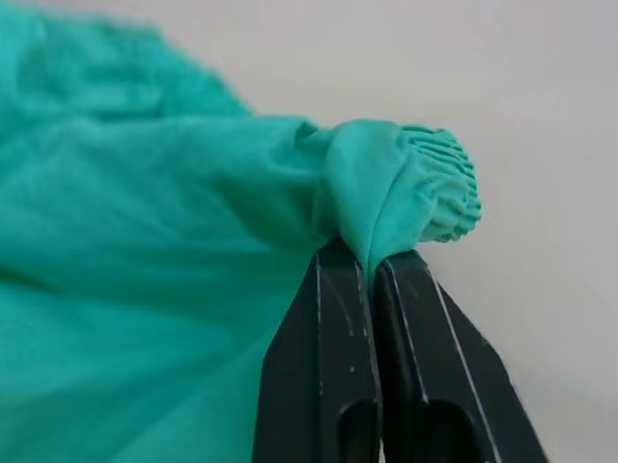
> Measure how far pixel <315, 312> and pixel <18, 181> are from each other. Use mm. Format: JSON
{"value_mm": 108}
> Tell me how far into the scene pixel <319, 305> sits, measured from the camera. Use mm. Format: JSON
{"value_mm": 69}
> Depth to pixel <41, 76>, please. Use mm. Format: JSON
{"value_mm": 149}
> How far does the camera sit from pixel <381, 145>? Use mm. Format: JSON
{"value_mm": 92}
> Check which of pixel <18, 181> and pixel <457, 327> is farther from the camera. Format: JSON
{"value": "pixel <18, 181>"}
> Looking at this photo, what's the depth of pixel <315, 312>? Use mm. Format: JSON
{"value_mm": 68}
> What distance separates pixel <457, 327> from pixel <41, 76>? Use mm. Format: JSON
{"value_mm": 149}
